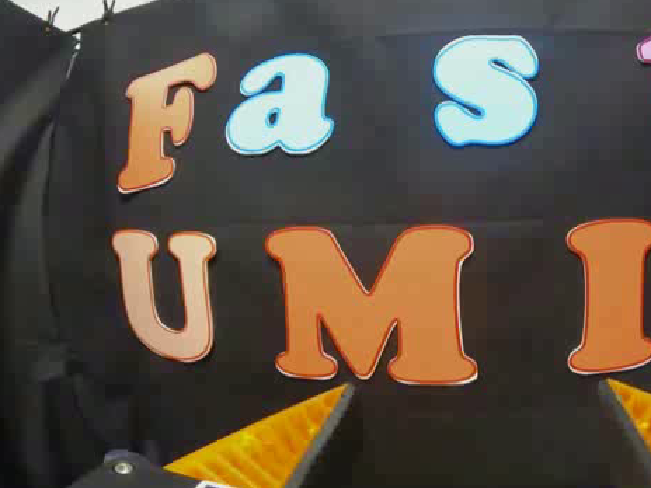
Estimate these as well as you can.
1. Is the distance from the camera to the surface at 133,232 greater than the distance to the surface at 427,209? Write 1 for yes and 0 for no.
1
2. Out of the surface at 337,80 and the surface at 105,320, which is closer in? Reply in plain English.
Comparing how far the surface at 337,80 and the surface at 105,320 are from the camera, the nearer is the surface at 337,80.
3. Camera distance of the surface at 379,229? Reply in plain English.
Looking through the camera, the surface at 379,229 is about 0.787 m away.
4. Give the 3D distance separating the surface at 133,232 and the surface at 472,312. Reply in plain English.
Going straight from the surface at 133,232 to the surface at 472,312 covers 0.727 m.
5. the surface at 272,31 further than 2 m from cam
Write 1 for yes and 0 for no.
0
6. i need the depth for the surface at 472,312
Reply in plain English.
The estimated depth of the surface at 472,312 from the camera is 0.728 m.
